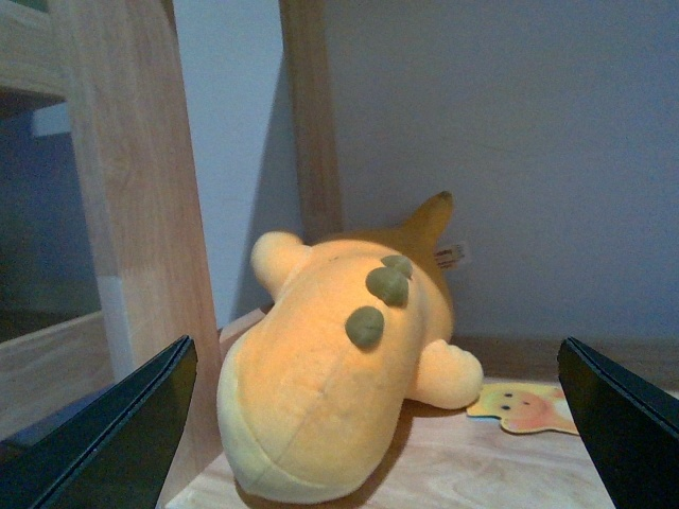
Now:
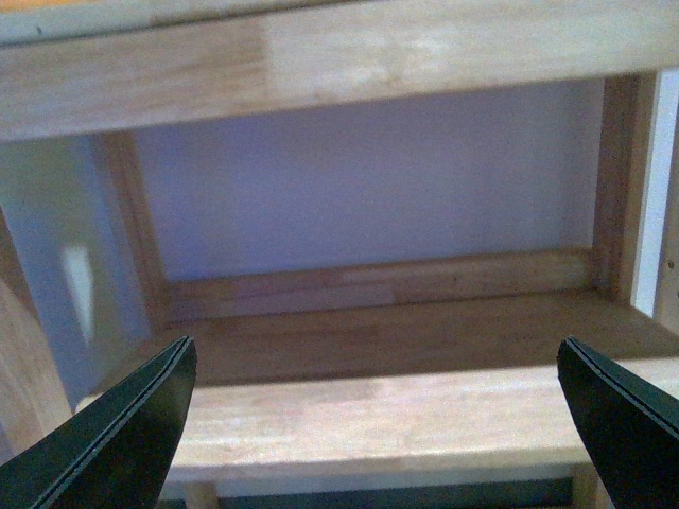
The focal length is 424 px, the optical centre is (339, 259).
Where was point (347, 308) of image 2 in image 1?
out of view
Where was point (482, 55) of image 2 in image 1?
out of view
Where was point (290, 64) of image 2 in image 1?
out of view
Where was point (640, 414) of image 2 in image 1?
on the gripper
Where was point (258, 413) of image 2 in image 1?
out of view
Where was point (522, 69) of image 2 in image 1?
out of view
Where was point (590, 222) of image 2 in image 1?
out of view
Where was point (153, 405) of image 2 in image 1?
on the gripper
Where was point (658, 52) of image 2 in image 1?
out of view
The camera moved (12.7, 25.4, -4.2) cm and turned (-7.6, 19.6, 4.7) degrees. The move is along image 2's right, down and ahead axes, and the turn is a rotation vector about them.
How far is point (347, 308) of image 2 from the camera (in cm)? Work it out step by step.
Same point in image 1: out of view, so can't triangulate
Depth: about 59.8 cm
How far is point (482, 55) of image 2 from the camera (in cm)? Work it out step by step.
Same point in image 1: out of view, so can't triangulate
Depth: about 23.1 cm
